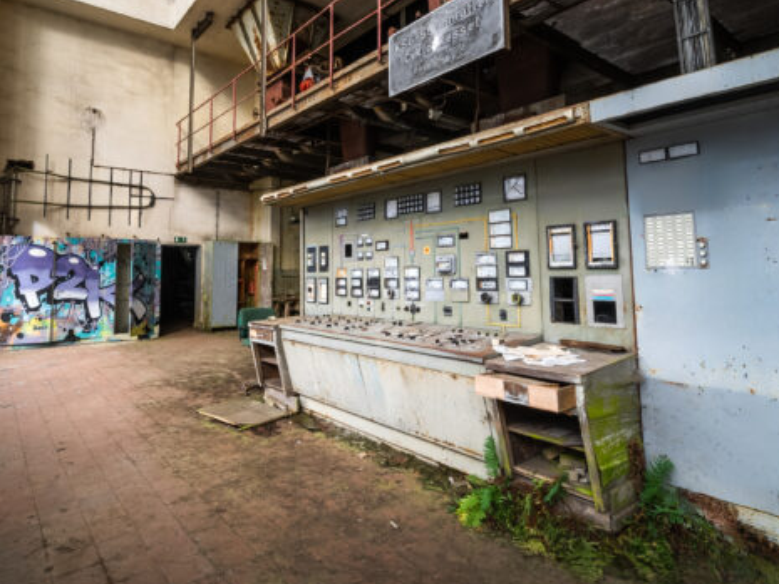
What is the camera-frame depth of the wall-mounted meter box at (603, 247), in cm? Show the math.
Edge pixels: (601, 221), (601, 269)
Actual size across the view ≈ 37.4 cm
Size in the image = 269 - 221 = 48 px
Focal length ≈ 470 px
Distance = focal length · actual size / size in the image = 470 · 37.4 / 48 = 366.2 cm
